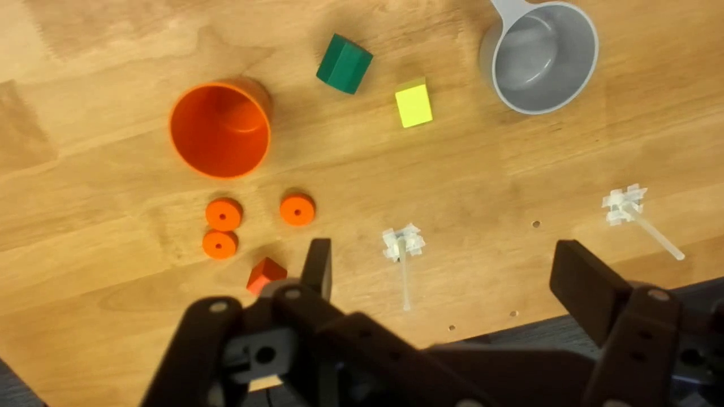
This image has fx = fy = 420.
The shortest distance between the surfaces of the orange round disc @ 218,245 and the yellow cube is 0.22 meters.
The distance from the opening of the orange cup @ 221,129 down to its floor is 0.08 meters.
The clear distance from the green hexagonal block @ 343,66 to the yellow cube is 0.03 meters.
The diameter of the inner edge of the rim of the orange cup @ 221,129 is 0.07 meters.
